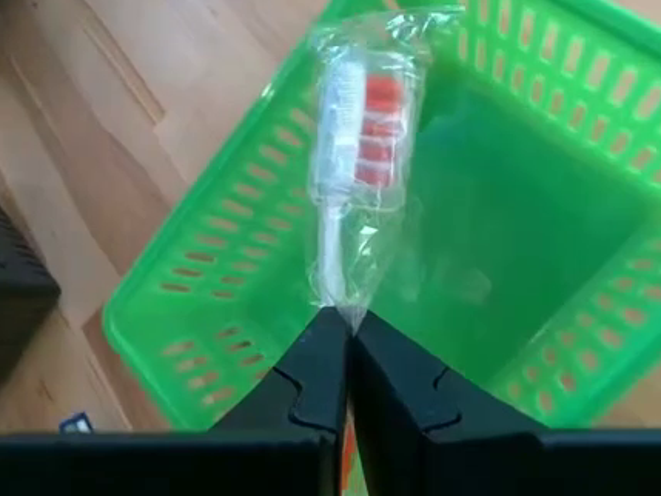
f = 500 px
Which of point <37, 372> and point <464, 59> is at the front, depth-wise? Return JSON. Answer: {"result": "point <464, 59>"}
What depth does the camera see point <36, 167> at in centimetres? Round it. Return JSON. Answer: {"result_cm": 25}
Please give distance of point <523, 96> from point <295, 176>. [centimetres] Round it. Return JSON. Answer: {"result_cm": 8}
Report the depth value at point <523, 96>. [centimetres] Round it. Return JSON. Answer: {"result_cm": 16}
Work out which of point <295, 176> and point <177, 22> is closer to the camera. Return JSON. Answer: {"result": "point <295, 176>"}
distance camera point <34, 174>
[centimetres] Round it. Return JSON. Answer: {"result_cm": 25}
